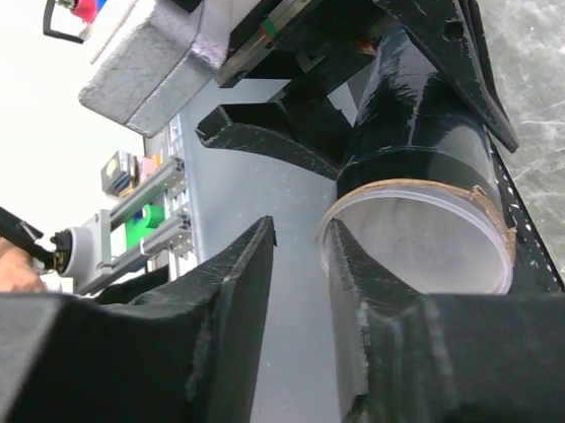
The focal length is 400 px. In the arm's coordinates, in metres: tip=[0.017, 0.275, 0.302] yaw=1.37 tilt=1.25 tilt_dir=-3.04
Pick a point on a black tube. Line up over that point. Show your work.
Black tube: pixel (415, 131)
Spot straight below the gripper: (525, 260)
Gap right in the picture ≈ 0.039 m, ignoring height (the point only appears left of the landing spot because of the viewpoint)
Gap up in the picture ≈ 0.035 m
Picture right, in the arm's axes = (cos(yaw), sin(yaw)) = (cos(1.37), sin(1.37)) = (0.199, 0.980)
Picture up, in the arm's axes = (-sin(yaw), cos(yaw)) = (-0.980, 0.199)
Move = gap right * picture right + gap up * picture up = 0.039 * (0.199, 0.980) + 0.035 * (-0.980, 0.199) = (-0.027, 0.045) m
New position = tip + move = (0.017, 0.275) + (-0.027, 0.045) = (-0.010, 0.320) m
Length of the move = sqrt((-0.027)^2 + 0.045^2) = 0.052 m
Lined up already (within 0.02 m)? 0.052 >= 0.02, so no
